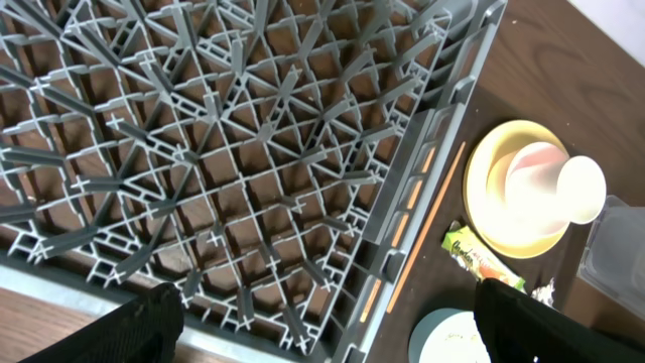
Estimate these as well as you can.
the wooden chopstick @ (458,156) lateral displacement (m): right 0.18
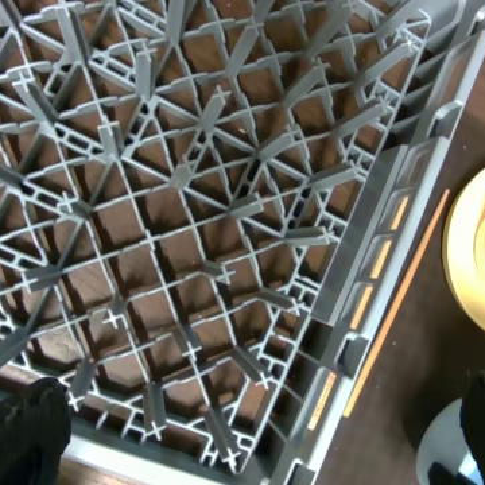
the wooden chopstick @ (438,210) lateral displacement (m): right 0.17
